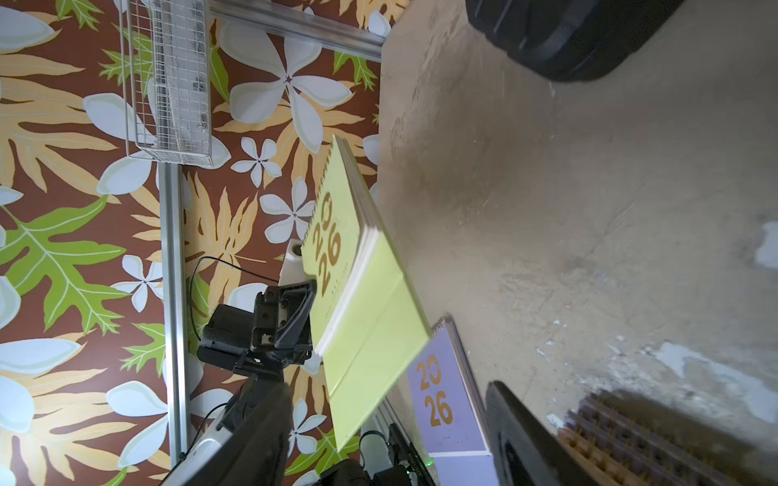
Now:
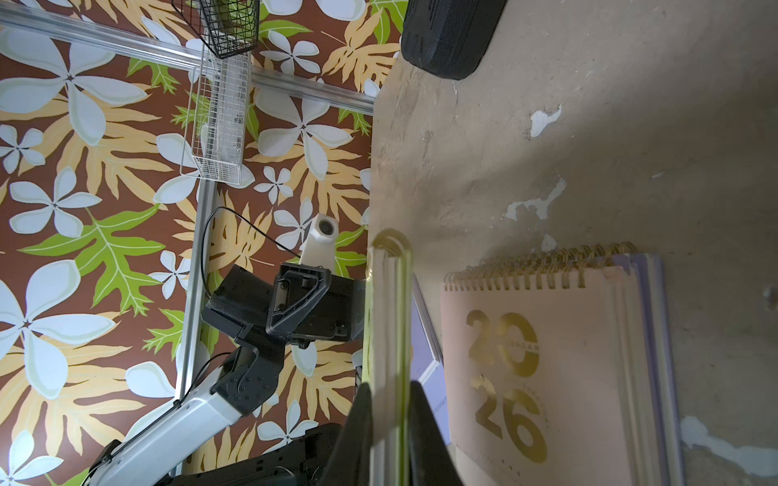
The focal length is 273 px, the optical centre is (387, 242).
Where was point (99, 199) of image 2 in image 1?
[19, 194]
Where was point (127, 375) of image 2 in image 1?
[108, 398]
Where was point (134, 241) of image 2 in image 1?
[82, 246]
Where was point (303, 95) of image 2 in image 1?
[285, 32]
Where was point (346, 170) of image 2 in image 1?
[346, 139]
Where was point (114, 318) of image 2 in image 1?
[78, 340]
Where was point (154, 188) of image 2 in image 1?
[96, 175]
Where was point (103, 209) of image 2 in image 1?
[28, 207]
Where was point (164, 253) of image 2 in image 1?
[126, 258]
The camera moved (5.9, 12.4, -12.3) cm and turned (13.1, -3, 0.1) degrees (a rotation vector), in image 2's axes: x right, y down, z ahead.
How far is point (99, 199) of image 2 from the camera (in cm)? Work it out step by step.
Same point in image 1: (19, 194)
Lens distortion: small
With the camera's turn undone = (19, 194) rotated by (-13.1, 3, -0.1) degrees = (61, 259)
Parallax in y = 259 − 199 = 60 px
Pixels from centre = 259 − 242 = 17 px
Depth = (focal length × move down − pixels from centre × move ahead) ÷ parallax = (273 × 12.4 − 17 × (-12.3)) ÷ 60 = (3385.2 − (-209.1)) ÷ 60 = 3594.3 ÷ 60 = 59.9 cm
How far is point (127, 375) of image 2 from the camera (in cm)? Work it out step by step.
Same point in image 1: (108, 398)
Lens distortion: small, but non-square pixels can throw off triangulation
Depth by eye ≈ 59.9 cm
